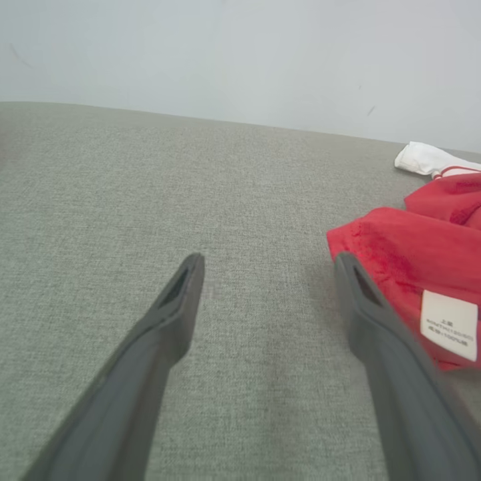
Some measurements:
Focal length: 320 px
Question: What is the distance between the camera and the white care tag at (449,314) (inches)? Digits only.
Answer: 6.1

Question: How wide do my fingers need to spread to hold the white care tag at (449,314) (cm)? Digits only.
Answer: 2.7

